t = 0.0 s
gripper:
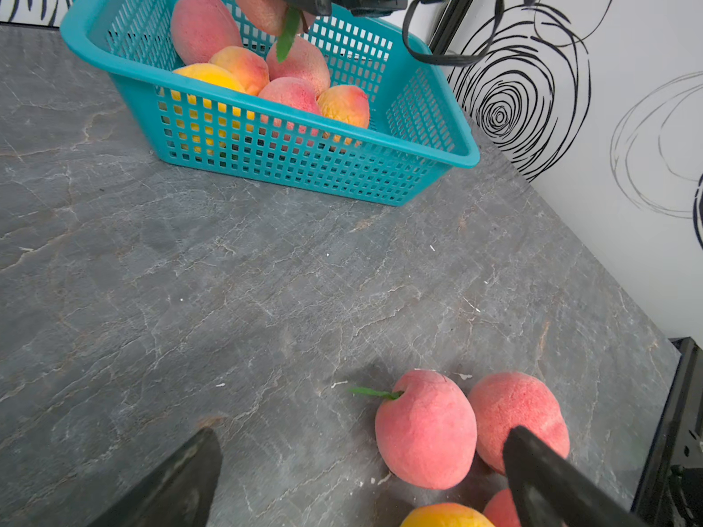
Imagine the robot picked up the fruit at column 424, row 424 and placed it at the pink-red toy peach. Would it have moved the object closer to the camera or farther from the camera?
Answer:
farther
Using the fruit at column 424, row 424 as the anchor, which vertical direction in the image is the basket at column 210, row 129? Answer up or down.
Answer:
up
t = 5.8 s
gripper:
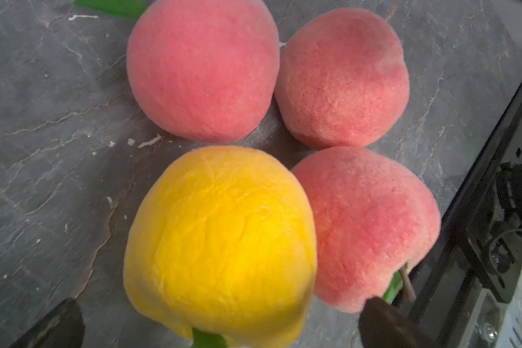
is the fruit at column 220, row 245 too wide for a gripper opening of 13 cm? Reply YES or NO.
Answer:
NO
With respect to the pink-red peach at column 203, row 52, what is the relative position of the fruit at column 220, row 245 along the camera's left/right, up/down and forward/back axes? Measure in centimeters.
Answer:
right 0.7 cm, down 6.1 cm and back 2.6 cm
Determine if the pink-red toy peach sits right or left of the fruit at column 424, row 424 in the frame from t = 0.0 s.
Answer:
left
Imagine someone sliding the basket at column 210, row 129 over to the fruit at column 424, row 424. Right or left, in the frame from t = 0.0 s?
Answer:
right
